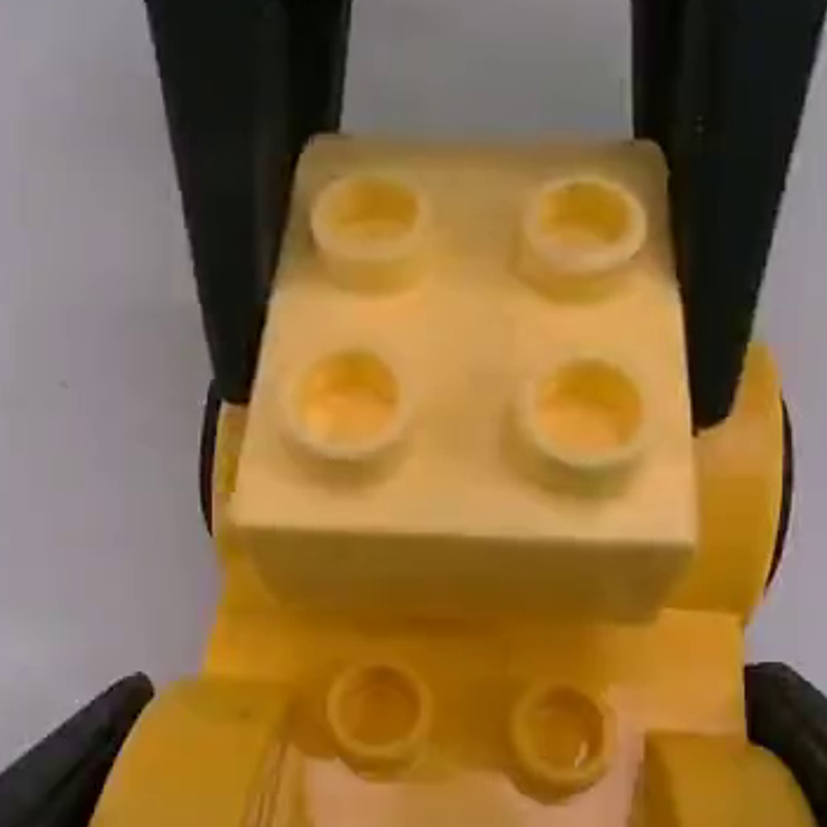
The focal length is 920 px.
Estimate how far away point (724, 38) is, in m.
0.066
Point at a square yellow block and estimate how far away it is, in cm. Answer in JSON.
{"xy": [467, 444], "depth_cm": 6.8}
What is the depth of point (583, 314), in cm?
7.3
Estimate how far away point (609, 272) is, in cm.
7.2
